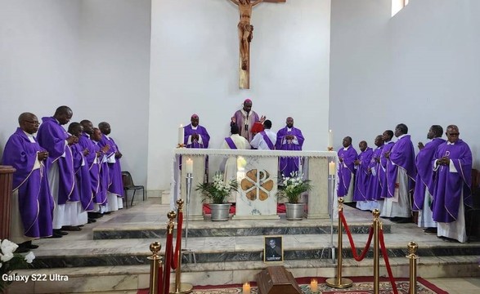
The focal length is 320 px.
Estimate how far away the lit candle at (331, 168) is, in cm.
434.0
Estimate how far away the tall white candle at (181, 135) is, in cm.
510.2
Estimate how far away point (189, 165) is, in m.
4.156
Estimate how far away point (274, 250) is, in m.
3.889
